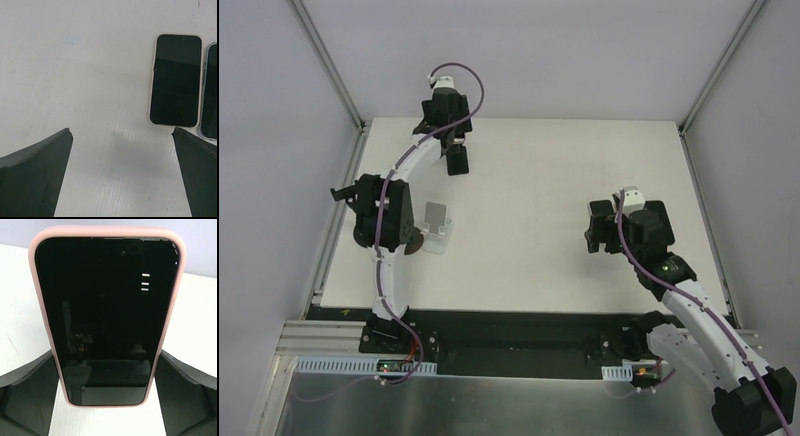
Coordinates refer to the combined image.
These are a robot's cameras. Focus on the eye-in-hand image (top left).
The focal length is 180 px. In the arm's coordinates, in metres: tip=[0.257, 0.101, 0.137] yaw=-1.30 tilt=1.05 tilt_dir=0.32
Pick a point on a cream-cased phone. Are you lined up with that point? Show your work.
Cream-cased phone: at (176, 81)
Going straight down, the gripper lands at: (131, 135)
Gap right in the image ≈ 0.069 m
Gap up in the image ≈ 0.083 m
Image right, in the arm's axes = (cos(yaw), sin(yaw)) = (cos(-1.30), sin(-1.30)) = (0.267, -0.964)
Image up, in the arm's axes = (-sin(yaw), cos(yaw)) = (0.964, 0.267)
Move = gap right * image right + gap up * image up = 0.069 * (0.267, -0.964) + 0.083 * (0.964, 0.267) = (0.098, -0.044) m
New position = tip + move = (0.257, 0.101) + (0.098, -0.044) = (0.355, 0.057) m
Length of the move = sqrt(0.098^2 + (-0.044)^2) = 0.107 m
Lined up (within 0.02 m)? 0.107 >= 0.02, so no
